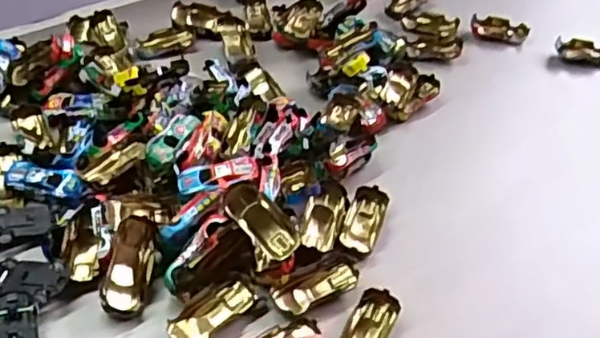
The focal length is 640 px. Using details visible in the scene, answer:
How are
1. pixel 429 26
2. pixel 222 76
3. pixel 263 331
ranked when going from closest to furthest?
pixel 263 331, pixel 222 76, pixel 429 26

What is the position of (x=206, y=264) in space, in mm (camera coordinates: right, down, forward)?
(-67, 68, 453)

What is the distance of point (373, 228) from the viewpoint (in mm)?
504

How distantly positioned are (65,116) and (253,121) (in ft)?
0.56

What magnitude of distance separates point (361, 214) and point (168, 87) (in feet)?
0.69

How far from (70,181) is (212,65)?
7.00 inches

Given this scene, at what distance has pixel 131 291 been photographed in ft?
1.42

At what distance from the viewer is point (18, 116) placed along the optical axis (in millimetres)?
561

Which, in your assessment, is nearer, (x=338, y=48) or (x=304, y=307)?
(x=304, y=307)

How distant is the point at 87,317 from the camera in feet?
1.42

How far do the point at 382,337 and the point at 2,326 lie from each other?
250 mm

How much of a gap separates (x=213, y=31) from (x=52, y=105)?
0.19m

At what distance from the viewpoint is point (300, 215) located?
48.0cm

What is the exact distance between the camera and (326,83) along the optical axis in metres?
0.63

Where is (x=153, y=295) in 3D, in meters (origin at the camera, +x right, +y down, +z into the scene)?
(-0.104, 0.090, 0.447)

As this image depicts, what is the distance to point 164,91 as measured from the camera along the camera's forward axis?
0.57 metres

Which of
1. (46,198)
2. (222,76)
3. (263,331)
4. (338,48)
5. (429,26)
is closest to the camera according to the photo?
(263,331)

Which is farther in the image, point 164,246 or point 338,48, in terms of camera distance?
point 338,48

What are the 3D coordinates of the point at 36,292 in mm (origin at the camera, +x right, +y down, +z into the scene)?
(-178, 83, 423)

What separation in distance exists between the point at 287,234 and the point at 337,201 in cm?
6.8

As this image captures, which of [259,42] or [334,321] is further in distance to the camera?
[259,42]

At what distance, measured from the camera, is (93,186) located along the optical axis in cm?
49.8

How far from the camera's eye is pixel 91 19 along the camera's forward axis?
657mm
